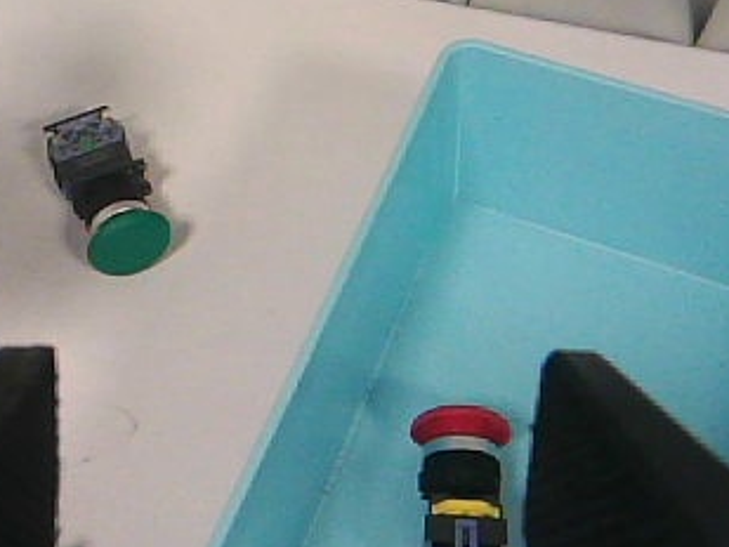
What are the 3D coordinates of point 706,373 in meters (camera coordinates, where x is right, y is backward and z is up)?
(0.141, -0.498, -0.040)

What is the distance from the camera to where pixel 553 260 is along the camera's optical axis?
0.524m

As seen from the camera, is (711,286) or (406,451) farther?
(711,286)

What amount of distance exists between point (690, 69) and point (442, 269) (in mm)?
179

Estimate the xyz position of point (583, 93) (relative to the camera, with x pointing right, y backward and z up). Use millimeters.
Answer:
(86, -455, 71)

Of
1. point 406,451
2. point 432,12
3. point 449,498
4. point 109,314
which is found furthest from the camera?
point 432,12

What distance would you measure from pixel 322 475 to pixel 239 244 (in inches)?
5.06

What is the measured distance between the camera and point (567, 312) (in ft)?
1.677

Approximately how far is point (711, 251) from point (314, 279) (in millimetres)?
170

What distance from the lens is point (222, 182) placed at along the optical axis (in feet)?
1.812

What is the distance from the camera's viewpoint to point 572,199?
0.510m

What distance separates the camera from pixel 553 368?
11.2 cm

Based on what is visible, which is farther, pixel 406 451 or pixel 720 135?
pixel 406 451

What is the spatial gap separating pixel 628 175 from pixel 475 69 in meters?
0.078

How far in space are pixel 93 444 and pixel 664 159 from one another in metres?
0.258

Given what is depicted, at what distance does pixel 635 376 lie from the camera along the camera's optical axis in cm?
49.7

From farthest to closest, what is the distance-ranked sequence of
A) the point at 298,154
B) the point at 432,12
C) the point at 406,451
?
the point at 432,12 → the point at 298,154 → the point at 406,451

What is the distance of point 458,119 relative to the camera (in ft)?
1.613

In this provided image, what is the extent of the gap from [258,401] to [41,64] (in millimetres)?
223

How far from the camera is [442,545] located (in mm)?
430

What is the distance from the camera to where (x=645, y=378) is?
0.497 meters

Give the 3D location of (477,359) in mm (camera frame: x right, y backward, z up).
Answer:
(47, -499, -36)

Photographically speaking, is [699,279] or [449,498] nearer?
[449,498]
